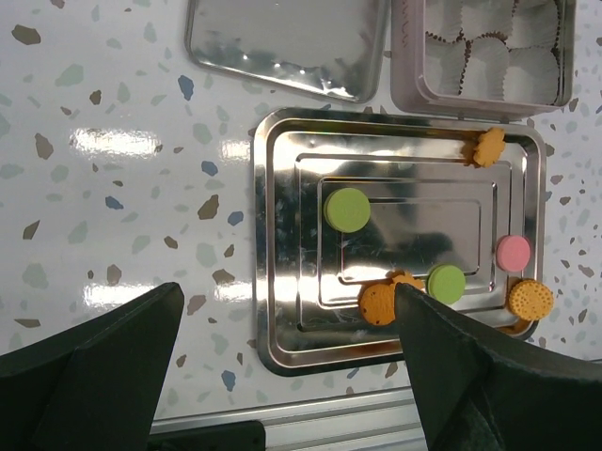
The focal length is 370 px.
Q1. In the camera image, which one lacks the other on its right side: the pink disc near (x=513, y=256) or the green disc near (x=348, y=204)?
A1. the pink disc

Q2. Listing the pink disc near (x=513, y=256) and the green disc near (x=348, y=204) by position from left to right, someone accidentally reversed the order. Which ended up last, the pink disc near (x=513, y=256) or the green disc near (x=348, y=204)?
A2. the green disc

